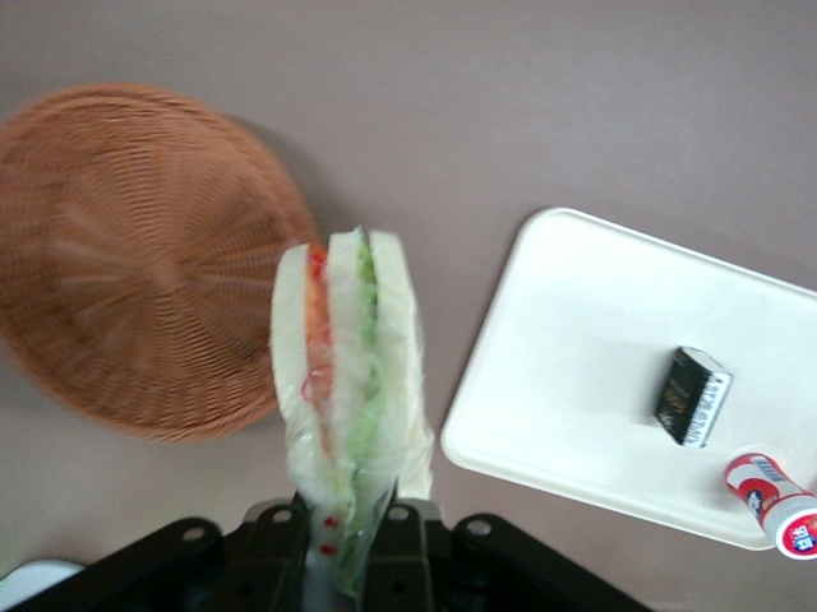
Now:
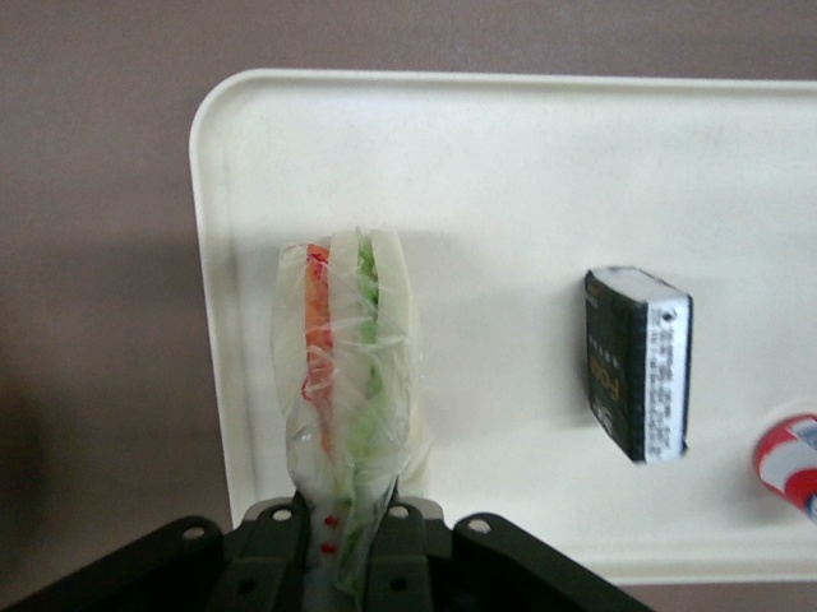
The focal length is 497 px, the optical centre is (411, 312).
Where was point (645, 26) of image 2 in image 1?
[750, 242]
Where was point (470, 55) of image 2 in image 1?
[665, 229]
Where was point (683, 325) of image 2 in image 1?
[724, 387]
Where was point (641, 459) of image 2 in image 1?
[681, 444]
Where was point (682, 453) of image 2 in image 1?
[701, 446]
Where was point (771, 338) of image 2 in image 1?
[757, 408]
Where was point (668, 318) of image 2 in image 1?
[718, 381]
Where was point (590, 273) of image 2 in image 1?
[680, 348]
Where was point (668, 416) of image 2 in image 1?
[702, 426]
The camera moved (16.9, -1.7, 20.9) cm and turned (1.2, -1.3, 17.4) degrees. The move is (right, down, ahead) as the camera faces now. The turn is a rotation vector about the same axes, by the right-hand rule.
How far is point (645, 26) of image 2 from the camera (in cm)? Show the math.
Same point in image 1: (750, 242)
Lens distortion: small
Without the rotation = (750, 242) rotated by (-1.2, 1.3, -17.4) degrees = (729, 151)
Parallax in y = 151 - 26 = 125 px
Pixels from centre = 151 - 312 = -161 px
Depth = (focal length · move down - pixels from centre · move ahead) / parallax = (497 · (-1.7) - (-161) · 20.9) / 125 = (-844.9 - (-3364.9)) / 125 = 2520 / 125 = 20.2 cm
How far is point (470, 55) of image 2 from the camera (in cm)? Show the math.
Same point in image 1: (665, 229)
Lens distortion: small
Without the rotation = (665, 229) rotated by (-1.2, 1.3, -17.4) degrees = (643, 164)
Parallax in x = 643 - 470 = 173 px
Pixels from centre = 643 - 411 = 232 px
Depth = (focal length · move right - pixels from centre · move ahead) / parallax = (497 · 16.9 - 232 · 20.9) / 173 = (8399.3 - 4848.8) / 173 = 3550.5 / 173 = 20.5 cm
